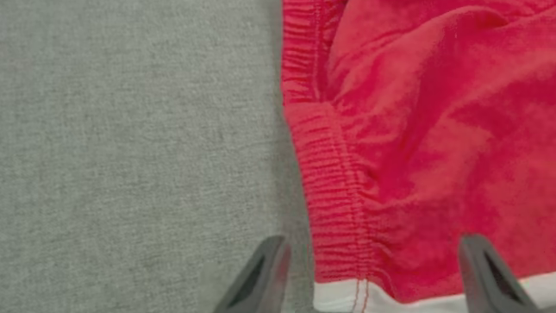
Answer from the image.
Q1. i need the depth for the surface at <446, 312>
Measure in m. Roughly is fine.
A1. roughly 0.14 m

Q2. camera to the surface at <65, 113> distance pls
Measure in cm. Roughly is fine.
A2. roughly 18 cm

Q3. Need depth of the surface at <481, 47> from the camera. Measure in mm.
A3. roughly 191 mm

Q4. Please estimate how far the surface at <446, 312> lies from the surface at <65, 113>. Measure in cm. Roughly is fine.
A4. roughly 16 cm

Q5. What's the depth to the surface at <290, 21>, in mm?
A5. roughly 189 mm

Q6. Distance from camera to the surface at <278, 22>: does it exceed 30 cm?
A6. nope

